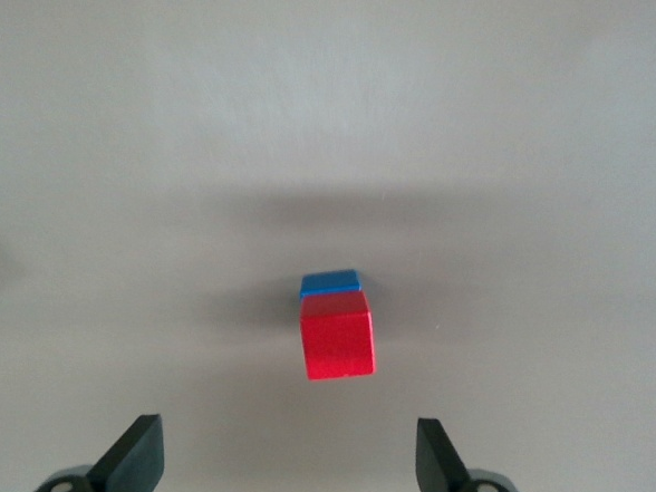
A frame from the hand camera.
Along the gripper's forward direction, how far do the fingertips have left to the red block, in metres? Return JSON. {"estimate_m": 0.133}
Is the red block sitting left or right of the fingertips? Return JSON. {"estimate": "right"}
